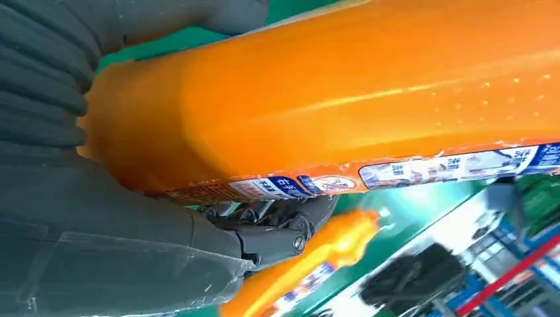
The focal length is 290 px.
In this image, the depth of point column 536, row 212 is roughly 176.0 cm.
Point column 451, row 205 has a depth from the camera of 64.9 cm.
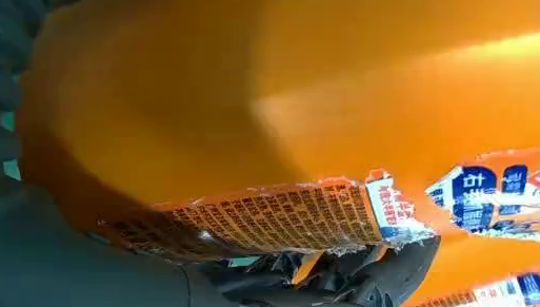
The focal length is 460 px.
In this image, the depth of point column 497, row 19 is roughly 7.8 cm.
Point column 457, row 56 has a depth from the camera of 7.8 cm.
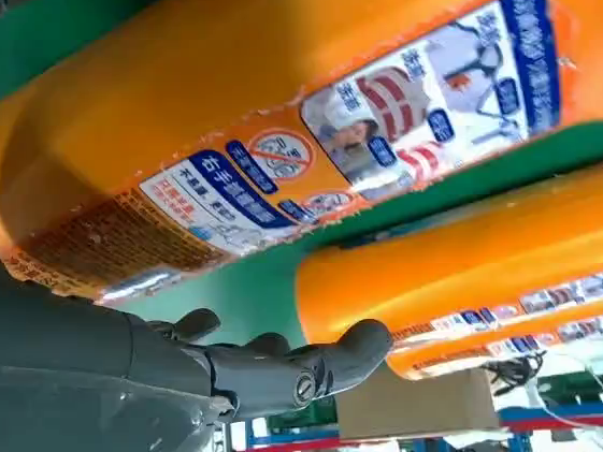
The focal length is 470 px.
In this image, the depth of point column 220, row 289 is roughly 35.6 cm.
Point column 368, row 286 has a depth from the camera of 27.8 cm.
